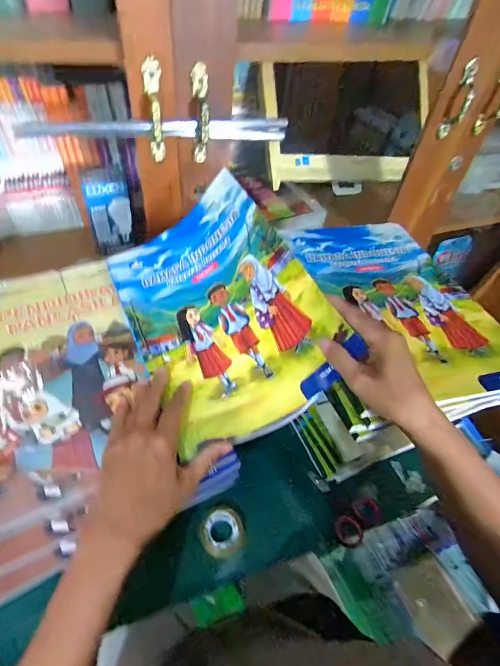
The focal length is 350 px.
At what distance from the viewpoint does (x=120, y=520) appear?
0.249 metres

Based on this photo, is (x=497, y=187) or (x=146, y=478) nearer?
(x=146, y=478)

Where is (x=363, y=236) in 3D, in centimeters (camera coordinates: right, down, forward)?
(16.2, -13.9, 51.3)

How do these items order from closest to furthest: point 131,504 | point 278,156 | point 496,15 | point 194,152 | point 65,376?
point 131,504
point 65,376
point 194,152
point 496,15
point 278,156

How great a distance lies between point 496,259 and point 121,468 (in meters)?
1.196

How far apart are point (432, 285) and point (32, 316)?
48.5 cm

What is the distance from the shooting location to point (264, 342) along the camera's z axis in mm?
366

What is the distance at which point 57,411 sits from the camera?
325 mm

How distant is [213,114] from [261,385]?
14.20 inches

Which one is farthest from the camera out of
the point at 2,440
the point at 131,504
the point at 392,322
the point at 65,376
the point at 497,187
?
the point at 497,187

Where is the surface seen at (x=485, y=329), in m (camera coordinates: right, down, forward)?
(0.257, -0.004, 0.399)

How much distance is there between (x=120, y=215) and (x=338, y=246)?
0.385 m

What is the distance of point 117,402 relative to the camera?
1.095 ft

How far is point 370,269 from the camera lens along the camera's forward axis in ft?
1.507

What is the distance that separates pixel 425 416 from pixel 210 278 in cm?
26.4

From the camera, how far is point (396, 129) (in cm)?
105.9

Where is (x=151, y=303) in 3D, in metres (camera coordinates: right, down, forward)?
(-0.118, -0.036, 0.413)

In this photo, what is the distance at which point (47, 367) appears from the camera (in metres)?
0.354

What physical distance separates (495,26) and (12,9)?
71.1 centimetres

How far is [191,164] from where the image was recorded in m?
0.493

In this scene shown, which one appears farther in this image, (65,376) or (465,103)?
(465,103)

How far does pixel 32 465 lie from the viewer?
291 mm

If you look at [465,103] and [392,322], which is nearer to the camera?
[392,322]
